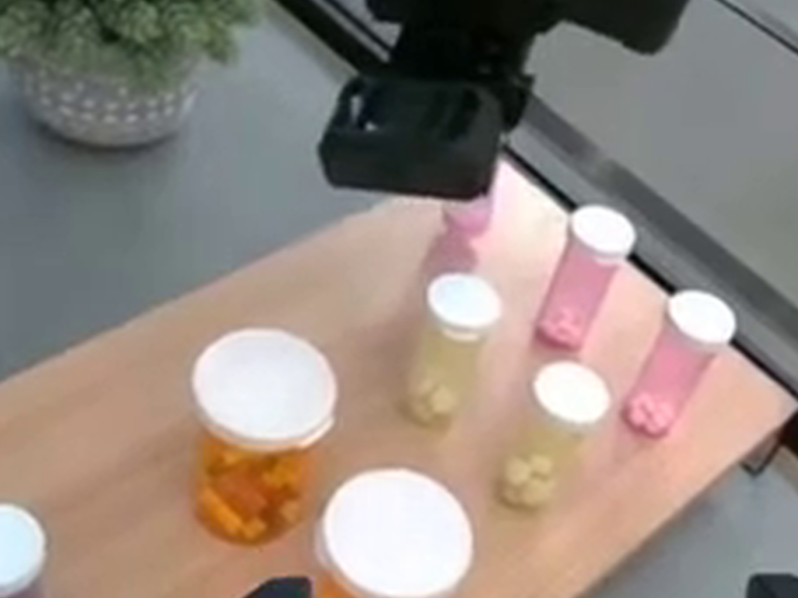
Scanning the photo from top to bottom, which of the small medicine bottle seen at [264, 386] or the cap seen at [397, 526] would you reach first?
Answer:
the small medicine bottle
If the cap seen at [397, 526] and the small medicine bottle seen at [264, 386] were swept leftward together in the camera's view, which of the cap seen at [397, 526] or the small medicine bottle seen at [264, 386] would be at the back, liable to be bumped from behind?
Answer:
the cap
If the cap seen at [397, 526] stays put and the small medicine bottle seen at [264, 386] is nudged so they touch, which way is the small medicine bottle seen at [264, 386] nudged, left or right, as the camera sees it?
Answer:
right
